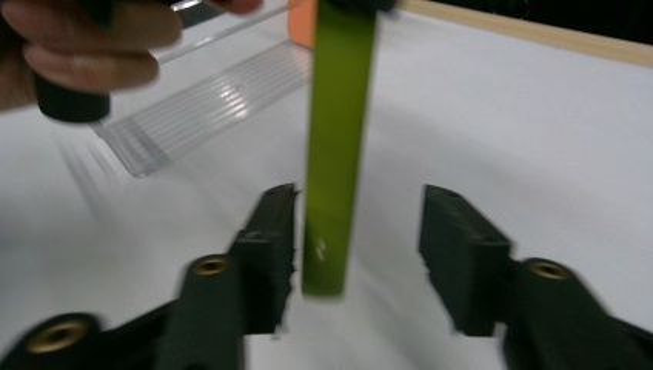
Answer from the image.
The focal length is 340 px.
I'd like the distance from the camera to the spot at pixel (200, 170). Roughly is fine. 25 cm.
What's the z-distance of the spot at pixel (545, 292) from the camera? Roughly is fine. 6 cm.
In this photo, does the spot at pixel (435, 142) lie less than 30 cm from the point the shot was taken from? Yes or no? yes
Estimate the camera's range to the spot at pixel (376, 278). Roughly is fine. The spot at pixel (376, 278) sits about 18 cm away.
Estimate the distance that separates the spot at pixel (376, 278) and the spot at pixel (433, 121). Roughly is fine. It comes to 14 cm.
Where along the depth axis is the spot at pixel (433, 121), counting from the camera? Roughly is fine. It's 26 cm away.
